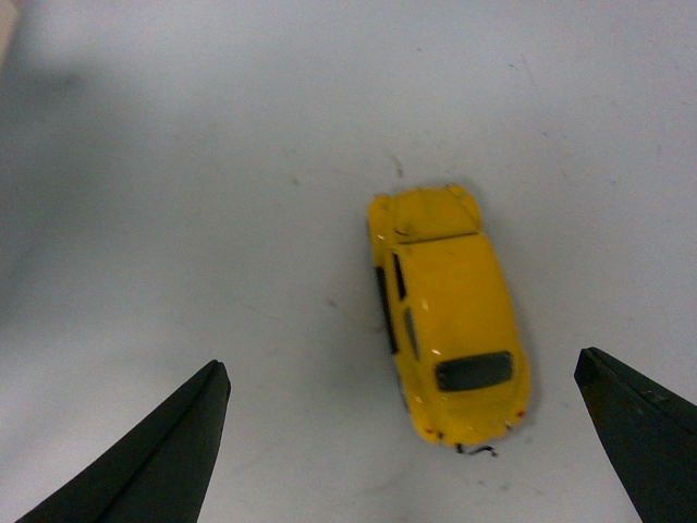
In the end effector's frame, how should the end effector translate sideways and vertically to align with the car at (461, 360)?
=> Right 2.8 centimetres, down 2.6 centimetres
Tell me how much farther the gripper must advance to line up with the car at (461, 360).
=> 3.0 centimetres
